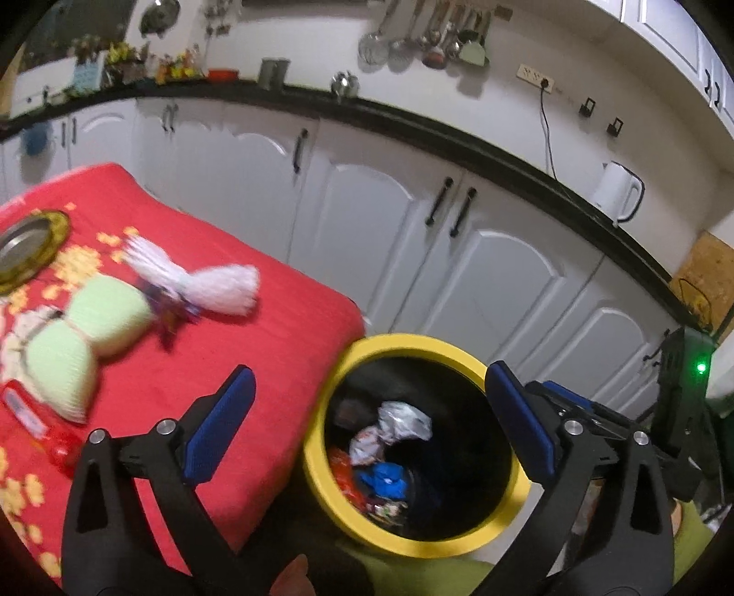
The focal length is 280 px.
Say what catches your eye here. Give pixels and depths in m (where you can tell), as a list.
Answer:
- yellow-rimmed trash bin (415, 537)
- red cloth-covered table (220, 366): 0.188 m
- purple-and-orange wrapper (171, 312): 0.184 m
- crumpled white wrapper (404, 421): 0.380 m
- brass-rimmed plate (27, 252)

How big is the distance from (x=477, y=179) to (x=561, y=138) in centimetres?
66.7

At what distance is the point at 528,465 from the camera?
0.07 m

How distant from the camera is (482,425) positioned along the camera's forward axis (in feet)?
1.11

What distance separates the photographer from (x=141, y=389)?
145 mm

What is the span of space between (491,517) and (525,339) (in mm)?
570

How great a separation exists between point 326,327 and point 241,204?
0.79m

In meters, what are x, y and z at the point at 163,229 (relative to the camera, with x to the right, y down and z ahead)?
(-0.252, -0.078, 0.276)

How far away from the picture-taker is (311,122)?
2.090 ft

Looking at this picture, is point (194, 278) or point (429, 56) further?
point (429, 56)

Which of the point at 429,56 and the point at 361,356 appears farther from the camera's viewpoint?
the point at 429,56

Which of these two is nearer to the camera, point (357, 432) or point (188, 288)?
point (188, 288)

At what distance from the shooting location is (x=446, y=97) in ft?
3.01

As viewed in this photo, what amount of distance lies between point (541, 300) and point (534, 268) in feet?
0.30

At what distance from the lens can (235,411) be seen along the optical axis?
0.301 feet

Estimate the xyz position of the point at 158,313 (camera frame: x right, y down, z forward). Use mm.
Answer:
(-151, 15, 163)

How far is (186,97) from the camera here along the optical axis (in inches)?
28.99

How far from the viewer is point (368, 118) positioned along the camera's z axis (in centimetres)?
57.2
